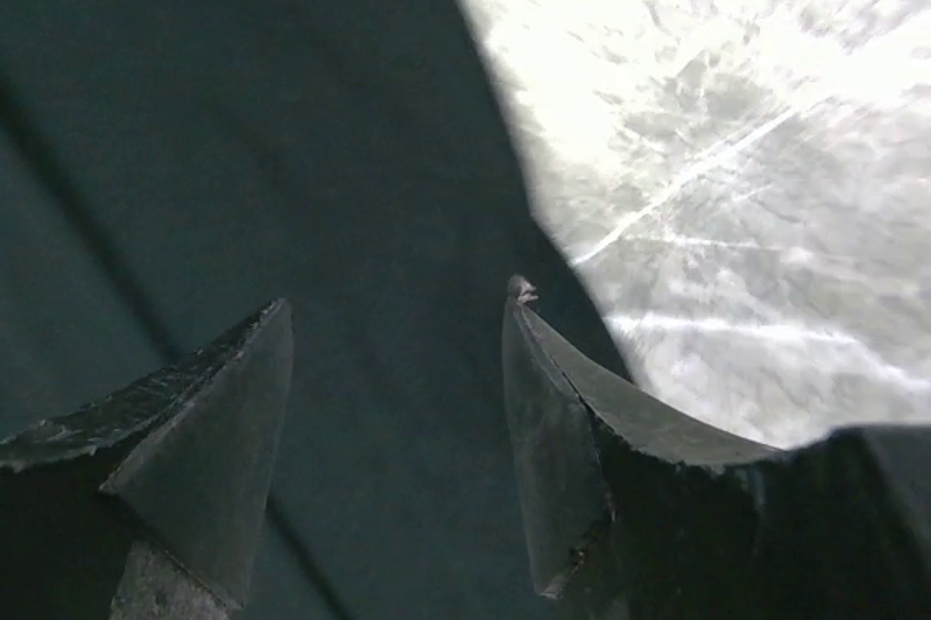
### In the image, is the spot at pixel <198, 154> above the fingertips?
Yes.

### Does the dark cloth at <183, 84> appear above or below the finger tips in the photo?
Above.

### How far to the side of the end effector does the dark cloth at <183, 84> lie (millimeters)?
82 millimeters to the left.

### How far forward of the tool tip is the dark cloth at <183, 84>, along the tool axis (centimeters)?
~11.4 centimeters.

